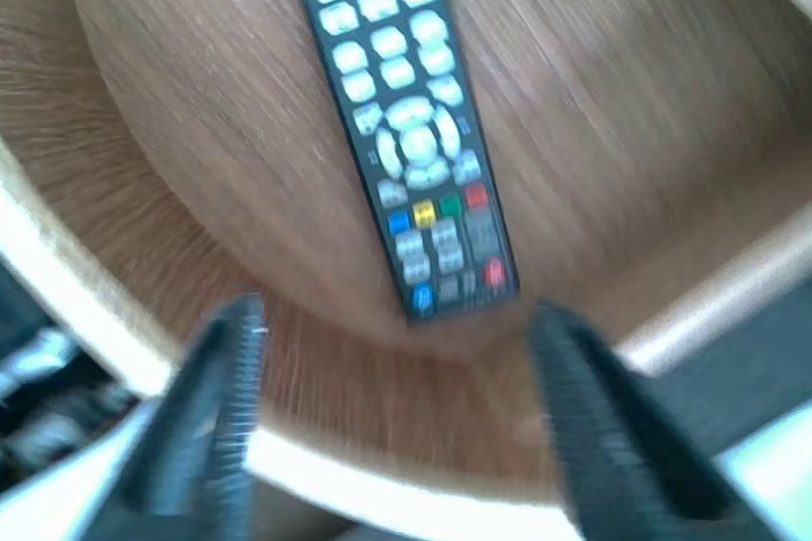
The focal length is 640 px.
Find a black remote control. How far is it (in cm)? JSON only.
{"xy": [378, 10], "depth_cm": 23.1}
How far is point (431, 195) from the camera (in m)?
0.253
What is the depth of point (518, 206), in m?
0.257
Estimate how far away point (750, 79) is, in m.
0.243
